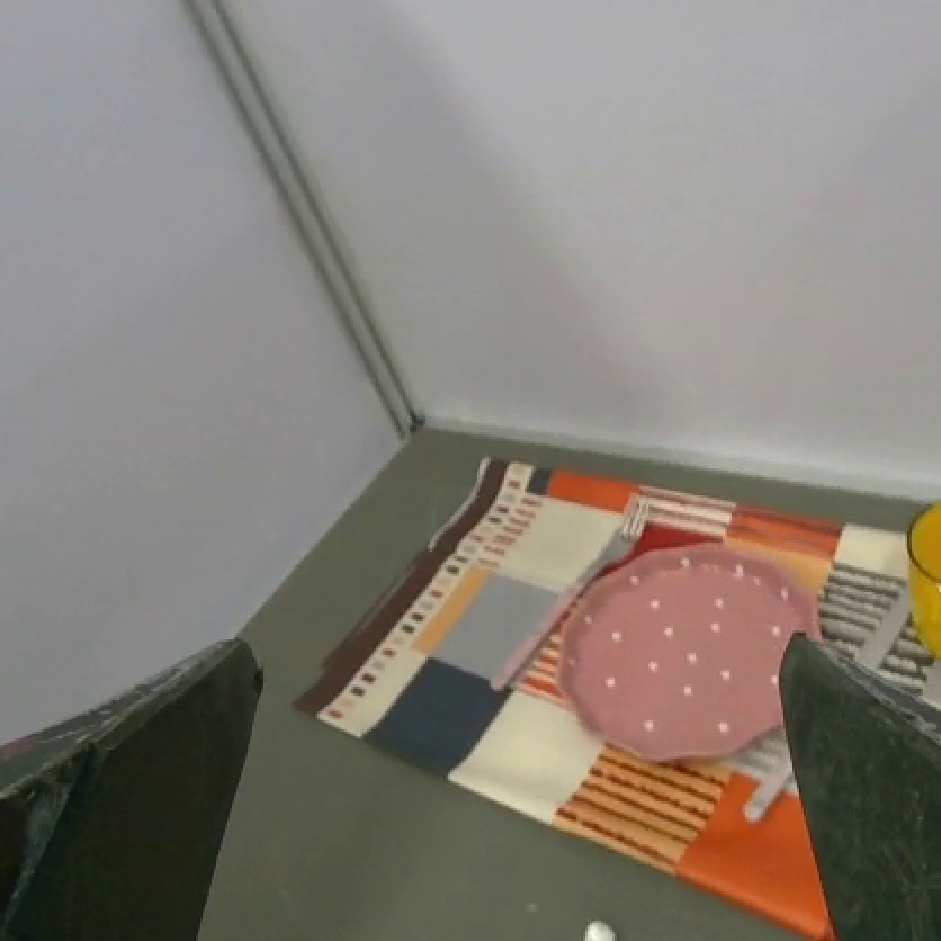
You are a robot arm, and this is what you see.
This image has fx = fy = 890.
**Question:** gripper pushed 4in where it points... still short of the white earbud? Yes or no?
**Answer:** no

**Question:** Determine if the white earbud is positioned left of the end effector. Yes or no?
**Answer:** no

